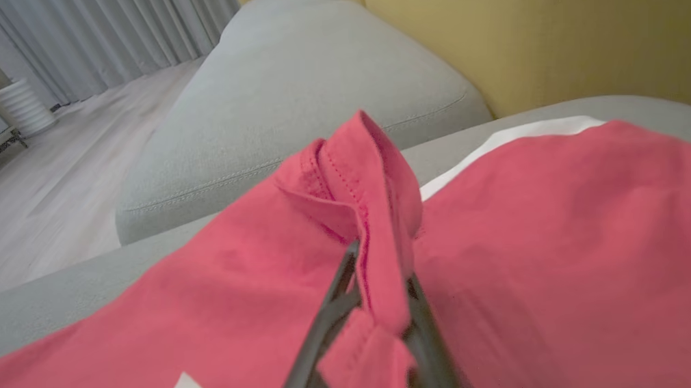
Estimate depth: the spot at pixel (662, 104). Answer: Looks like 28.0 cm.
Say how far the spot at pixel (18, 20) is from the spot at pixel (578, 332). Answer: It comes to 421.9 cm.
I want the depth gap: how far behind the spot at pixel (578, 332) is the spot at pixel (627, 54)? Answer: Looks like 27.1 cm.
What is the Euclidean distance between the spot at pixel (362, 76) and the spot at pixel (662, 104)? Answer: About 36.4 cm, straight-line.
